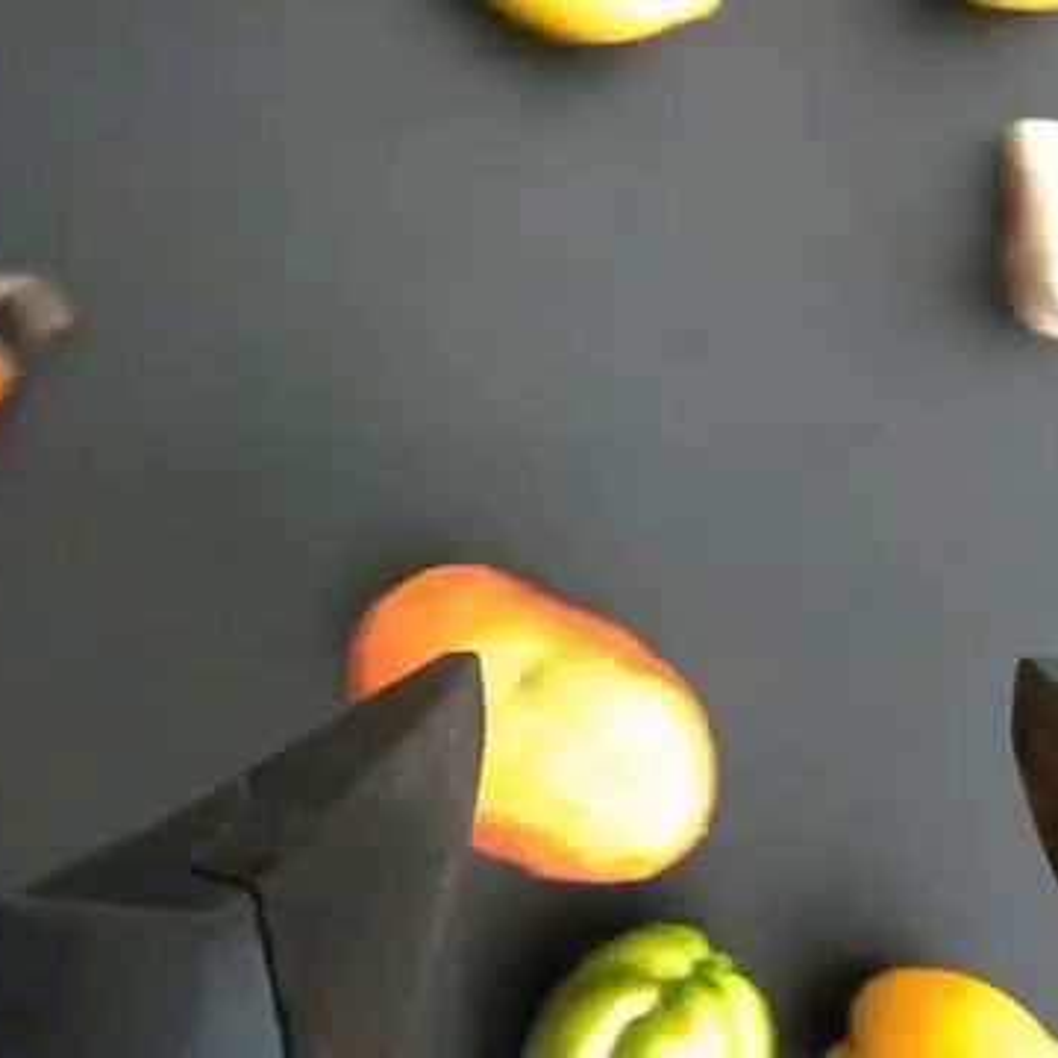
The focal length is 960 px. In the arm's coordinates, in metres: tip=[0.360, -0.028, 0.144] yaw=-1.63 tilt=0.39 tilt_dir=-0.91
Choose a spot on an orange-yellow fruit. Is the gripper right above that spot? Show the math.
Orange-yellow fruit: pixel (536, 724)
Where the gripper would land: (538, 547)
Offset right in the image ≈ -0.011 m
Offset up in the image ≈ -0.030 m
Image right, in the arm's axes = (cos(yaw), sin(yaw)) = (cos(-1.63), sin(-1.63)) = (-0.059, -0.998)
Image up, in the arm's axes = (-sin(yaw), cos(yaw)) = (0.998, -0.059)
Move = offset right · image right + offset up · image up = -0.011 · (-0.059, -0.998) + (-0.030) · (0.998, -0.059) = (-0.029, 0.013) m
New position = tip + move = (0.360, -0.028) + (-0.029, 0.013) = (0.331, -0.015) m
Distance to move = √((-0.029)² + 0.013²) = 0.032 m
Lined up (within 0.02 m)? 0.032 ≥ 0.02, so no
